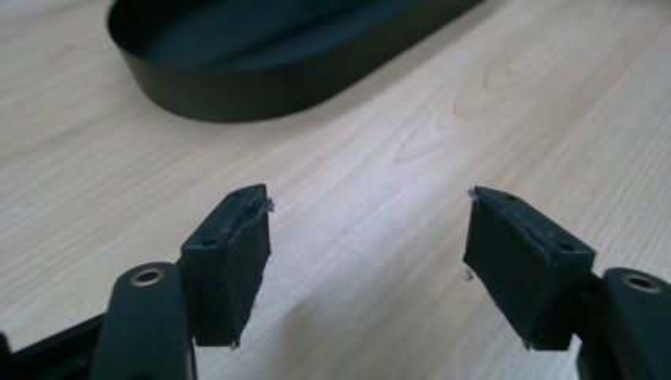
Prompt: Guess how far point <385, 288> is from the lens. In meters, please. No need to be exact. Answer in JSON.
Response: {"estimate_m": 0.12}

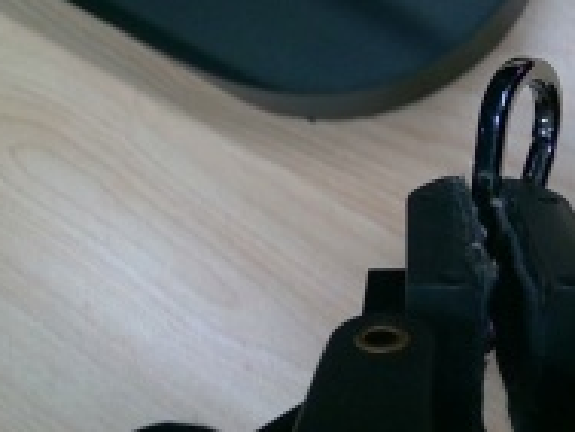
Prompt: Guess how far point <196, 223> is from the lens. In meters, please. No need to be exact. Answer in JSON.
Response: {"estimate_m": 0.24}

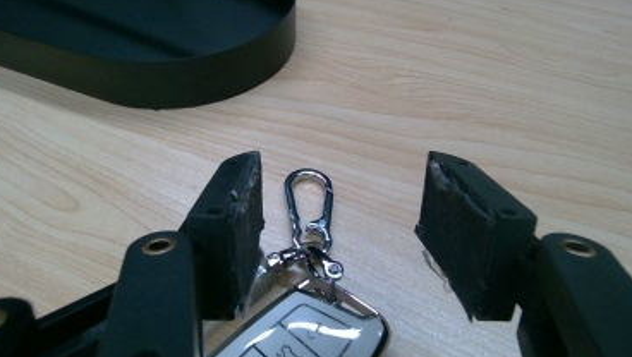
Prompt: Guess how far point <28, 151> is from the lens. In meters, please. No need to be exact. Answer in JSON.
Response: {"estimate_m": 0.18}

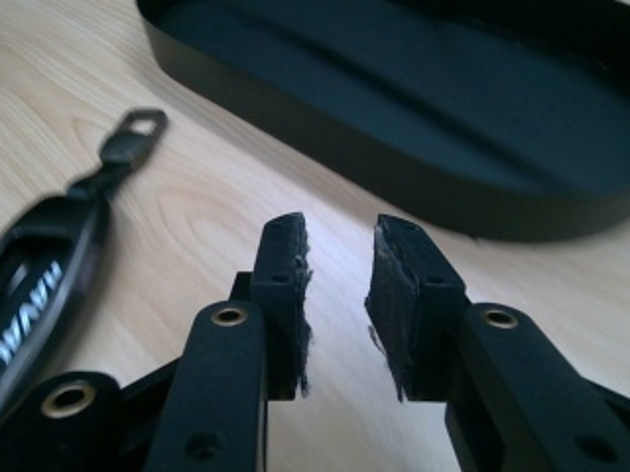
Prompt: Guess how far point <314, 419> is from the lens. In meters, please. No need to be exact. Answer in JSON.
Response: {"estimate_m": 0.13}

